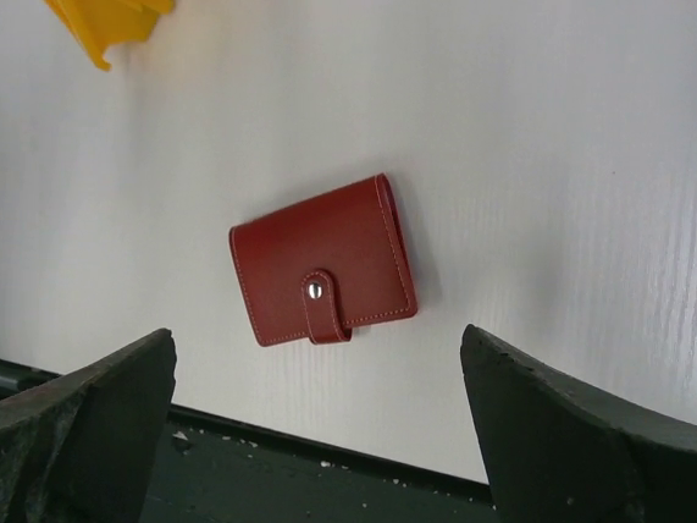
> How far does the camera sit from the table at pixel column 527, row 122? [mm] Just the number.
228
> How far does the camera sit from the card holder at pixel column 324, row 276? [mm] Just the number.
260
> How far does the camera sit from the spot at pixel column 396, row 254? [mm] Just the number.
244
> How far does the camera sit from the spot at pixel column 120, row 458? [mm] Just the number.
104
> How far does the camera sit from the spot at pixel column 529, row 47? [mm] Just the number.
225
> How far does the camera sit from the spot at pixel column 421, row 309? [mm] Just the number.
257
> Based on this photo, what's the distance between the table at pixel column 527, row 122 and the card holder at pixel column 324, row 276? [mm] Just the number.
126
> What depth does the camera see the spot at pixel column 628, row 427 at? [mm] Just the number.
77
